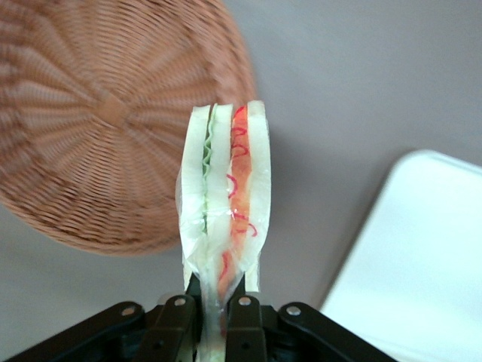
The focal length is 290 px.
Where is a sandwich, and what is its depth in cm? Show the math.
Pixel: (224, 219)
Edges: (180, 231), (267, 231)
Size in pixels = 267 − 180 = 87 px
Physical size ≈ 4.3 cm
Distance = focal length × physical size / size in pixels = 290 × 4.3 / 87 = 14.3 cm
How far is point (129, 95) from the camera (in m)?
0.30
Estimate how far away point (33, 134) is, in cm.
31.7
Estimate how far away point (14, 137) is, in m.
0.31
